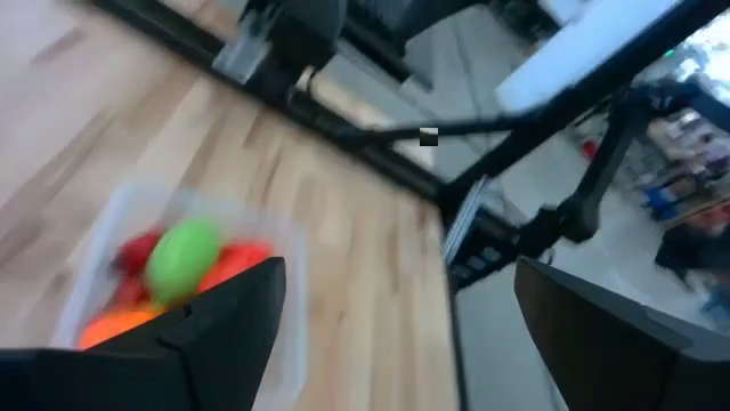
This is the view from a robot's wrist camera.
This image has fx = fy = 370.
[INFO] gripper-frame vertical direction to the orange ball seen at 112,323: down
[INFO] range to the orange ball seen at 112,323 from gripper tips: 24.2 centimeters
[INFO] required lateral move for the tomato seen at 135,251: left
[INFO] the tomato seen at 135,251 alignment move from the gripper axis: 21.0 centimeters left / 8.6 centimeters down
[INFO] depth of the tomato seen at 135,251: 31.3 centimeters
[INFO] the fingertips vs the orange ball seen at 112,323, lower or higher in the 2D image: higher
